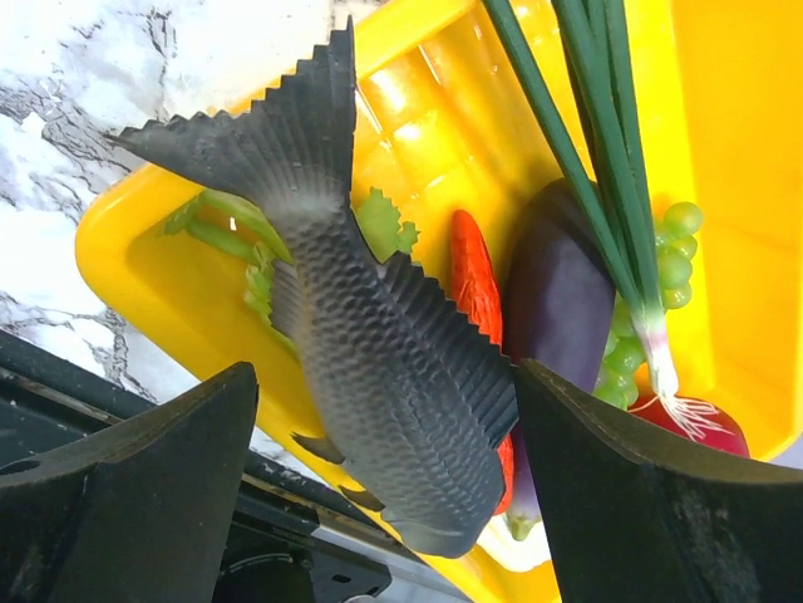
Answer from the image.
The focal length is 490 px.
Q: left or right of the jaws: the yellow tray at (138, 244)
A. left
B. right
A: A
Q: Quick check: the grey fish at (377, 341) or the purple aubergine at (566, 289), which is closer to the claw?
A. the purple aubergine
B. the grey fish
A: B
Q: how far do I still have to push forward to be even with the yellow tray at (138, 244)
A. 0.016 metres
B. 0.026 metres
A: A
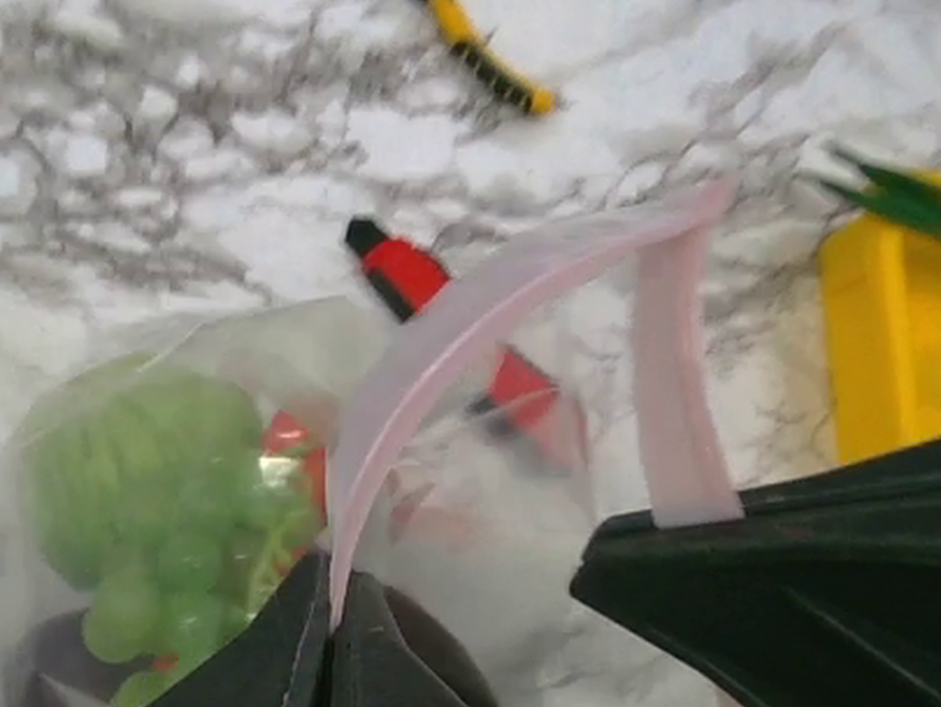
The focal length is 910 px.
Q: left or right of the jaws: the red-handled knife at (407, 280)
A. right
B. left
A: A
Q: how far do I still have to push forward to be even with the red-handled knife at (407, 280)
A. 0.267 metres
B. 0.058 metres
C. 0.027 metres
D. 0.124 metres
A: A
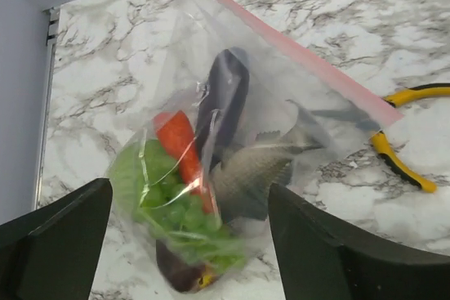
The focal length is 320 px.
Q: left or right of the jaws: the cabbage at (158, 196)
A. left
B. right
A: A
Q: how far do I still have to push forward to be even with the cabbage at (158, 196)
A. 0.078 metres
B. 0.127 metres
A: A
